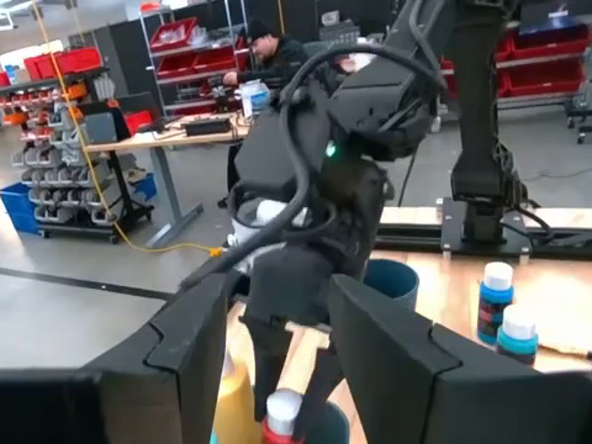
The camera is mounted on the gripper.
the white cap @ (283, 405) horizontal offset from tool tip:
Right 18 mm
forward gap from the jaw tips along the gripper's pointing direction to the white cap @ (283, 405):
131 mm
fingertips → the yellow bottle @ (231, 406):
243 mm
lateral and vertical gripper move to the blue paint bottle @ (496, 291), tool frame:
Right 275 mm, down 168 mm
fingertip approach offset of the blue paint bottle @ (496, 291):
300 mm
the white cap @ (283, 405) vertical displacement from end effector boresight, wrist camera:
Down 166 mm
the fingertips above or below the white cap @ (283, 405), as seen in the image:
Above
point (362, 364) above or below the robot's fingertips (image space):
Below
